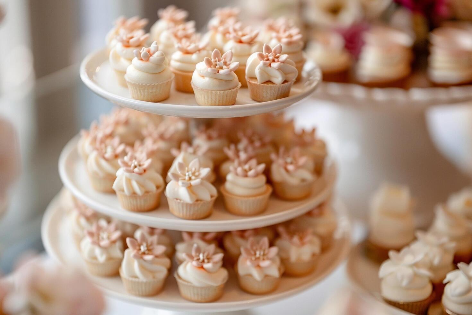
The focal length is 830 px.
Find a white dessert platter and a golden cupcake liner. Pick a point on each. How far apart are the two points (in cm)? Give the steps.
White dessert platter: pixel (170, 221), depth ~ 71.8 cm
Golden cupcake liner: pixel (246, 202), depth ~ 73.3 cm
Offset in the image plane ~ 6.8 cm
Depth offset = 73.3 - 71.8 = 1.5 cm
Straight-line distance = sqrt(offset in the image plane**2 + depth offset**2) = sqrt(6.8**2 + 1.5**2) = 7.0 cm
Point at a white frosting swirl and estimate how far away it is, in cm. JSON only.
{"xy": [145, 267], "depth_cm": 72.9}
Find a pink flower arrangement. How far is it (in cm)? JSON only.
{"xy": [145, 247], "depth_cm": 73.5}
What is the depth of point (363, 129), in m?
1.082
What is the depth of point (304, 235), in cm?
78.8
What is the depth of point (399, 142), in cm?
108.0
